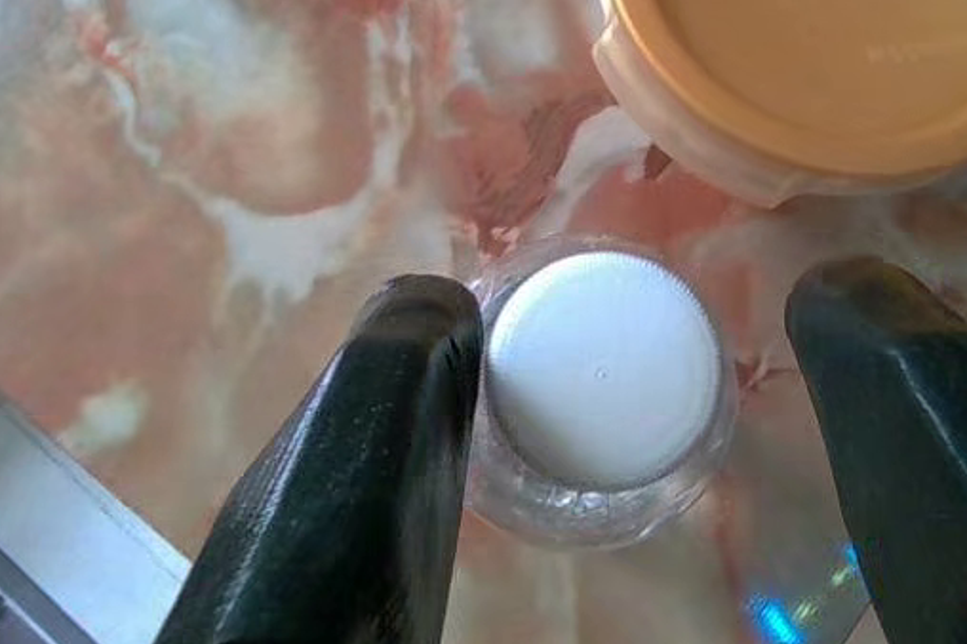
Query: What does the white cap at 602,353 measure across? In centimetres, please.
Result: 2.8 cm
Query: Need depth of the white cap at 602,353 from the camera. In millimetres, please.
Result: 91 mm
